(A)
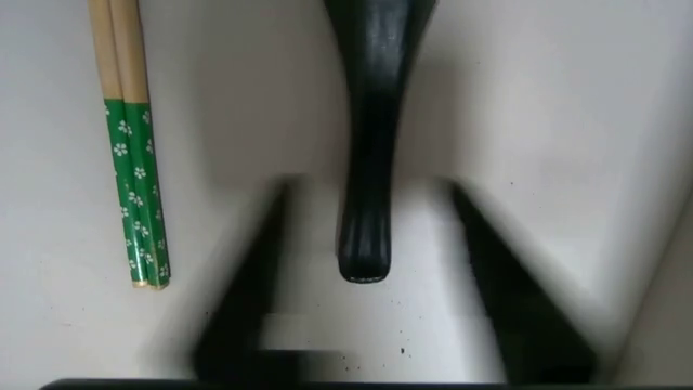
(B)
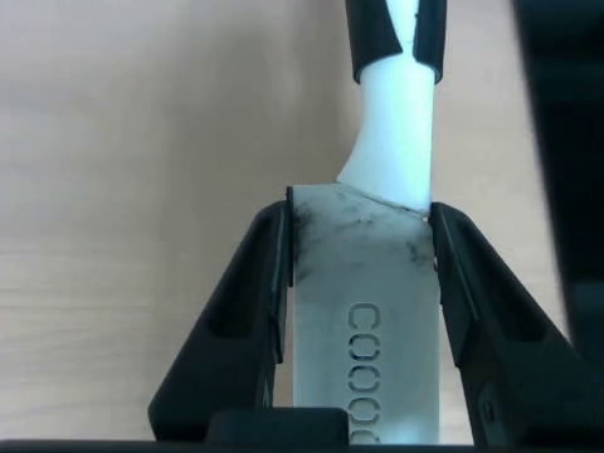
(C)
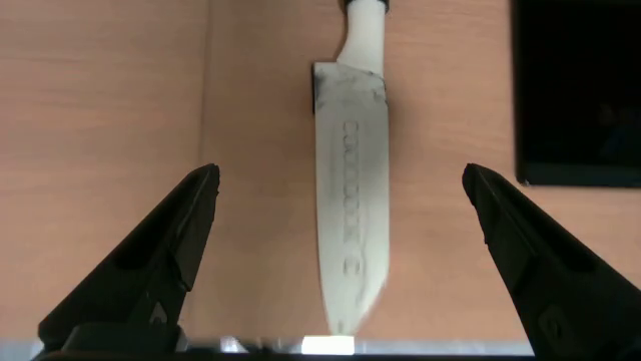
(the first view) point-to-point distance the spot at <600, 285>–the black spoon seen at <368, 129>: 14 cm
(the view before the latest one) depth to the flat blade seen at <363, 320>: 12 cm
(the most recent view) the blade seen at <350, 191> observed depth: 21 cm
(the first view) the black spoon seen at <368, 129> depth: 13 cm
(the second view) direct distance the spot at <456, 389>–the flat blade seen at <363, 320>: 12 cm
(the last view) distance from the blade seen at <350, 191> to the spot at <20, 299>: 21 cm
